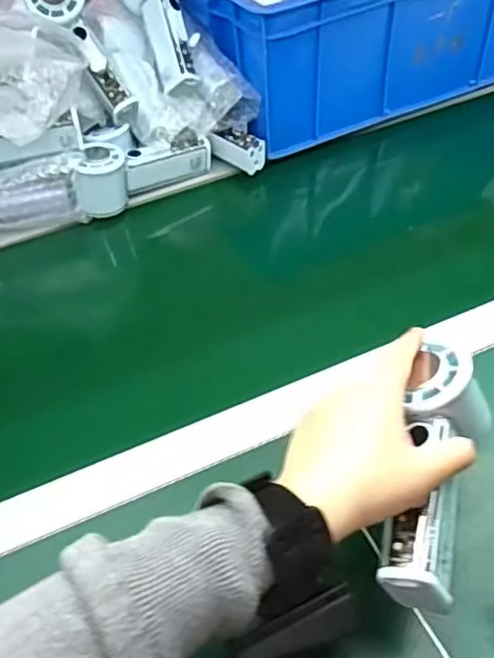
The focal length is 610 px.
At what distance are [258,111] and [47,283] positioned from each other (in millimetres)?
299

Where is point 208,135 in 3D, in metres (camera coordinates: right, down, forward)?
(-0.043, -0.210, 0.682)

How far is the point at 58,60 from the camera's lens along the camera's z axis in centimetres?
58.7

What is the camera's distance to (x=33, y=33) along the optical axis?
0.588 meters

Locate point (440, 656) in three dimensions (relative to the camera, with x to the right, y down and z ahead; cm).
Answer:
(11.1, 18.8, 34.5)

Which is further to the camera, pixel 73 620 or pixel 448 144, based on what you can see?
pixel 448 144

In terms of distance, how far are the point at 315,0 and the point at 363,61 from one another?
10.0 centimetres

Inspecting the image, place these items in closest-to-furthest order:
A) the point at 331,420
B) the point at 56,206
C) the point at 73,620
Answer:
the point at 73,620
the point at 331,420
the point at 56,206

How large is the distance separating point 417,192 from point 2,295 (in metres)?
0.508

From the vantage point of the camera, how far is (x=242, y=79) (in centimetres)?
67.7

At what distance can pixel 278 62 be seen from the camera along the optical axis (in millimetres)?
639

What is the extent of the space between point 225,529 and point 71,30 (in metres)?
0.527

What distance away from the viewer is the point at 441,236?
0.795 metres

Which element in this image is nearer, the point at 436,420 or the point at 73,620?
the point at 73,620

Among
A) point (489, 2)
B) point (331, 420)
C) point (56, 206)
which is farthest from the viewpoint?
point (489, 2)

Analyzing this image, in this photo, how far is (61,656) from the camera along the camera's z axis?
0.773ft

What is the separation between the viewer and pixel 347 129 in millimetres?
735

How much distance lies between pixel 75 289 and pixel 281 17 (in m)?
0.352

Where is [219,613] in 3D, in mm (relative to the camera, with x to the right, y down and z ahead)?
(-13, 129, 269)

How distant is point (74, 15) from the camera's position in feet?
2.033

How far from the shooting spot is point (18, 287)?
2.175ft

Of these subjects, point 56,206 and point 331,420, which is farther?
point 56,206
